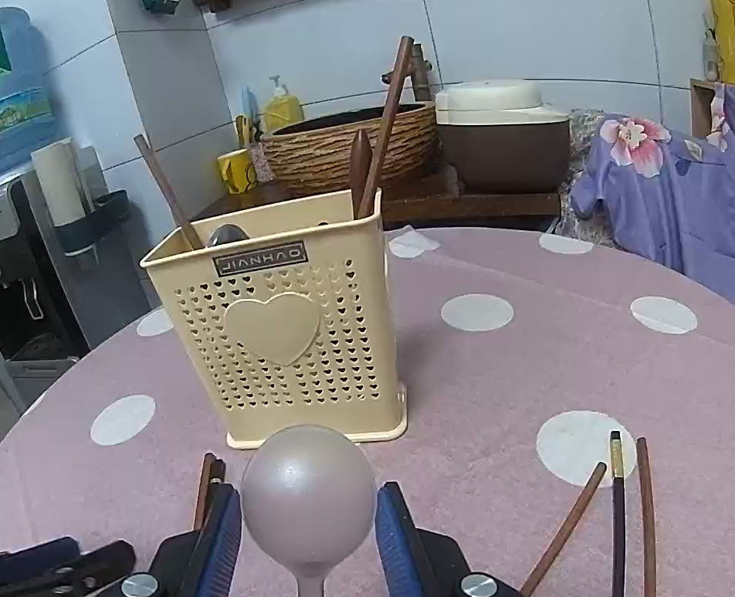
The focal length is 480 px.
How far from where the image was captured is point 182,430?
0.356m

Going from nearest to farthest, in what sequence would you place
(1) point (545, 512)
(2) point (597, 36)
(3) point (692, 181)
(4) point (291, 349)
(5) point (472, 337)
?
1. (1) point (545, 512)
2. (4) point (291, 349)
3. (5) point (472, 337)
4. (3) point (692, 181)
5. (2) point (597, 36)

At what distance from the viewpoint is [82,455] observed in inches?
13.53

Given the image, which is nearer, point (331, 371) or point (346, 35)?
point (331, 371)

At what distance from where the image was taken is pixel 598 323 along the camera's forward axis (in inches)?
15.57

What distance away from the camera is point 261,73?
1196 mm

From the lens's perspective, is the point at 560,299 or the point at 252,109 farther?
the point at 252,109

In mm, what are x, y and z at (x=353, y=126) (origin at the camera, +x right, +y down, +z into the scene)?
(-18, -315, 827)

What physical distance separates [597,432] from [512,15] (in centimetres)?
110.8

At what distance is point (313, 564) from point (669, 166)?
2.697 feet

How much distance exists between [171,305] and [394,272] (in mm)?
320

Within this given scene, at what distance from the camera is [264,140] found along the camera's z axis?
0.919m

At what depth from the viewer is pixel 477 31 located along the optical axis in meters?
1.051

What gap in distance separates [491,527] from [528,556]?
0.029 meters

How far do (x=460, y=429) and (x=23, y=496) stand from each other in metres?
0.365

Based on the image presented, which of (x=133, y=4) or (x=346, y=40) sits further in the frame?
(x=346, y=40)

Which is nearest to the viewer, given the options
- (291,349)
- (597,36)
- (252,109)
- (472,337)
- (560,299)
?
(291,349)

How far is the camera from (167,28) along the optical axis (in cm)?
97.5

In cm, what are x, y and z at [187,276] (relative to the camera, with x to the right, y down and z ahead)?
(-10.3, -1.5, 26.0)

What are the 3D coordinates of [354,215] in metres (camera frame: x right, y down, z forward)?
(-0.007, -0.053, 0.300)

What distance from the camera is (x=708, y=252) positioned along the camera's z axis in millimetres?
672

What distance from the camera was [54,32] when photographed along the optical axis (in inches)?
31.55

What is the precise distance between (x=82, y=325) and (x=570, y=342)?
0.942 metres
